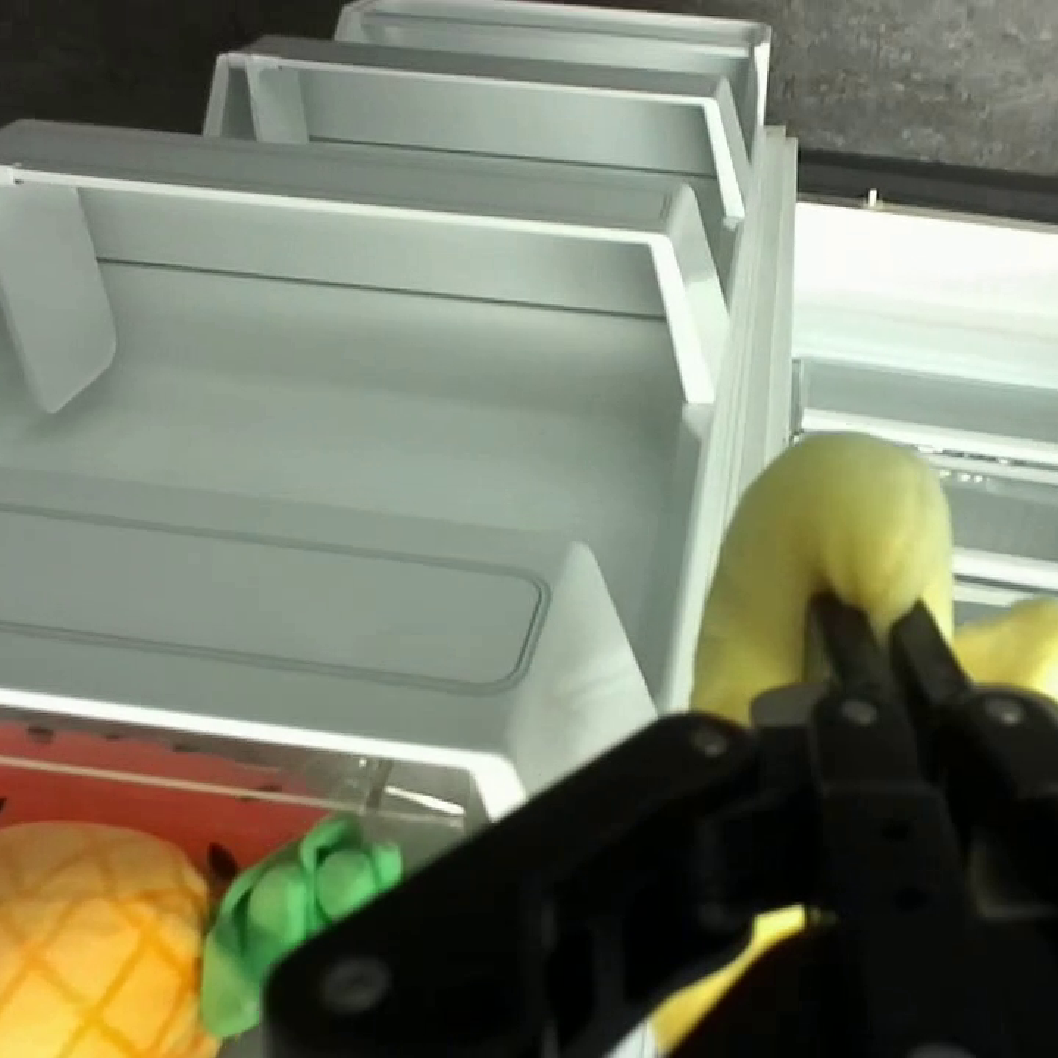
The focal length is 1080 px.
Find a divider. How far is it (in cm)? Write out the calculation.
Position in the image: (30, 290)
Edge pixels: (14, 171), (81, 392)
Size in the image = √((81 − 14)² + (392 − 171)²) = 231 px
Real size ≈ 13.0 cm
Distance from the camera = focal length × real size / size in the image = 1080 × 13.0 / 231 = 60.8 cm
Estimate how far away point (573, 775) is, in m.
0.115
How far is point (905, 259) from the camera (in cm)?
131.5
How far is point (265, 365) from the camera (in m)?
0.698
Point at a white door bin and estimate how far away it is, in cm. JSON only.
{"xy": [363, 250], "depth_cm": 64.2}
